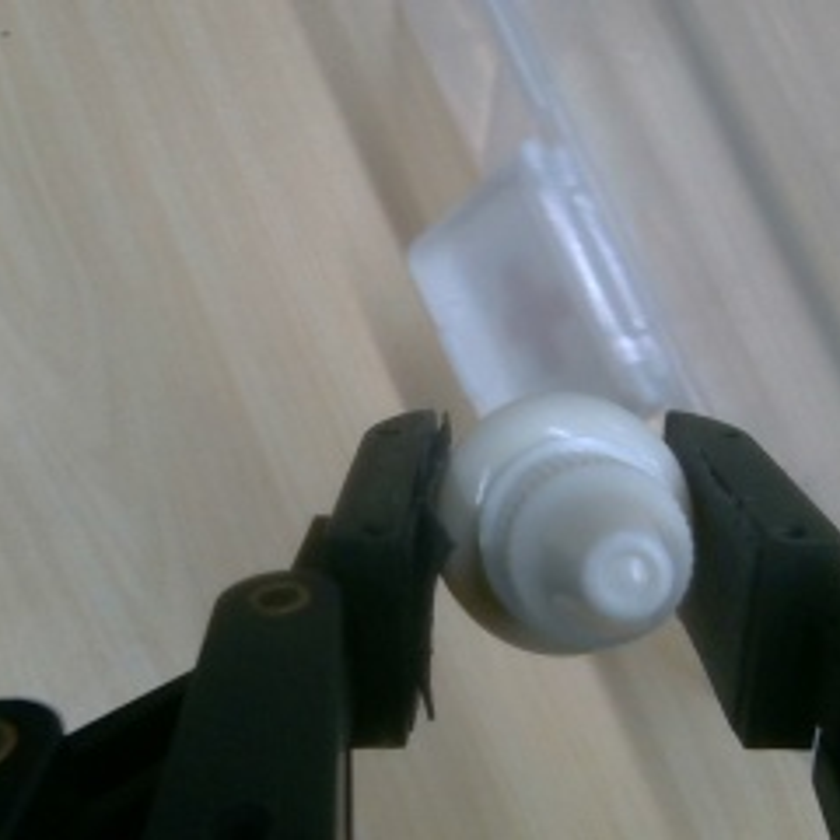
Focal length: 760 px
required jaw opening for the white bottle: 26 mm
